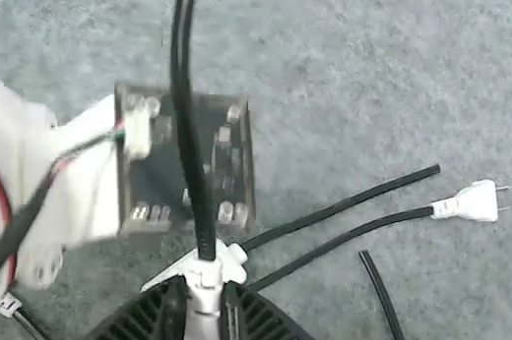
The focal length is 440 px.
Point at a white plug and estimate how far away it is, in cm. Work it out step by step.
Position in the image: (475, 202)
Endpoints: (469, 186), (469, 219)
Size in the image = 219 - 186 = 33 px
Physical size ≈ 2.0 cm
Depth = focal length · physical size / size in the image = 440 · 2.0 / 33 = 26.7 cm
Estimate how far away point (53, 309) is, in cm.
23.2
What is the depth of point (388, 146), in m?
0.27
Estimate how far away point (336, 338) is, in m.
0.25
